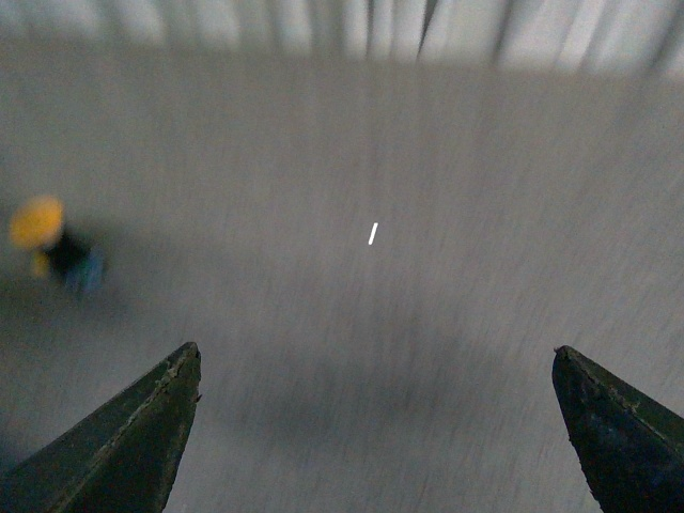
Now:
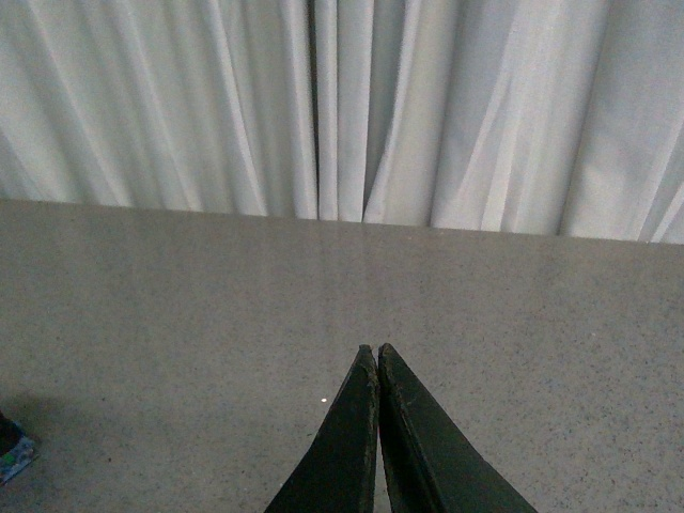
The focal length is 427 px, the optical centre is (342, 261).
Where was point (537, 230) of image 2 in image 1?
[626, 64]
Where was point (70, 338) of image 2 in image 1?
[119, 169]
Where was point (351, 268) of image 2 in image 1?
[404, 104]
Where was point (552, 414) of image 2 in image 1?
[615, 254]
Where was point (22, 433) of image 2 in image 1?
[88, 247]
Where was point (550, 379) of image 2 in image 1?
[619, 221]
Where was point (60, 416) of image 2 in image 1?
[119, 237]
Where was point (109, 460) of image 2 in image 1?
[168, 276]
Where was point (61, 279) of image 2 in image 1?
[103, 113]
